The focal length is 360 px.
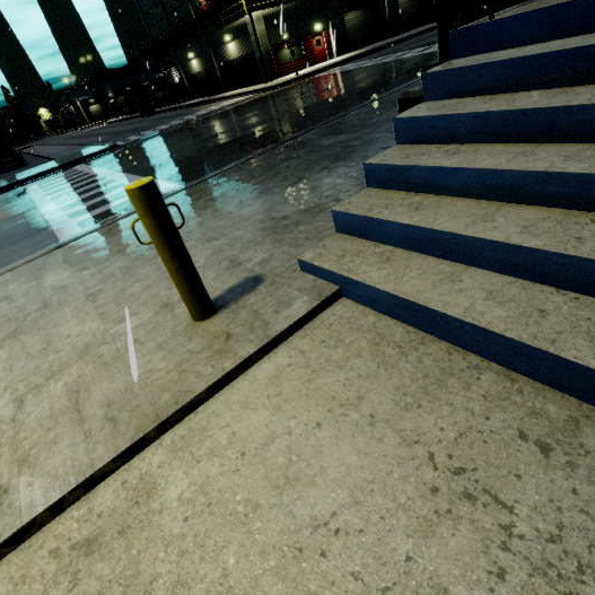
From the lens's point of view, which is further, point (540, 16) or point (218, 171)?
point (218, 171)

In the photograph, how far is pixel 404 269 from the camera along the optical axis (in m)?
2.65

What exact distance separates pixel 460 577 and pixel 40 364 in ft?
11.0

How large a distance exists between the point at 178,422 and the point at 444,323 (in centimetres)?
178

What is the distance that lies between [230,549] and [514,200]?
268cm

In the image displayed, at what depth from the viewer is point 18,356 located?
11.0 ft

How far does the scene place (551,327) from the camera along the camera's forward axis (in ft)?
6.28

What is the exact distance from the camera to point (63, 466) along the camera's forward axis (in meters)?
2.17

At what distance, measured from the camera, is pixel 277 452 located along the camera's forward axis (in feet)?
6.62

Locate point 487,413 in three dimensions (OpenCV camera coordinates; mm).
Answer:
(954, 578, 1897)

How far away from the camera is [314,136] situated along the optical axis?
7682 millimetres

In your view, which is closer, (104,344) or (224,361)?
(224,361)

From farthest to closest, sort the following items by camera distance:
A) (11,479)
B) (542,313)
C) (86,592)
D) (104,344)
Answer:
(104,344)
(11,479)
(542,313)
(86,592)

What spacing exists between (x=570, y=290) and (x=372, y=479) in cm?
151

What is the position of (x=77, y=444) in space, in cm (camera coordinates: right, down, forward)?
(-138, 91, 229)

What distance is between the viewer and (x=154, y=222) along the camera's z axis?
251 cm

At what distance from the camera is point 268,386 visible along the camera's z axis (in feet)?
7.89

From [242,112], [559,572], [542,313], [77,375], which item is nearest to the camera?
[559,572]

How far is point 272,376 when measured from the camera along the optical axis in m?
2.47

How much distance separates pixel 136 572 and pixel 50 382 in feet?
5.93

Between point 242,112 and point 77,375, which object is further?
point 242,112

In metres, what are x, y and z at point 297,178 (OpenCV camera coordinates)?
(0.00, -1.86, 5.52)

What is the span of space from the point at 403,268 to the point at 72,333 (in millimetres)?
3080
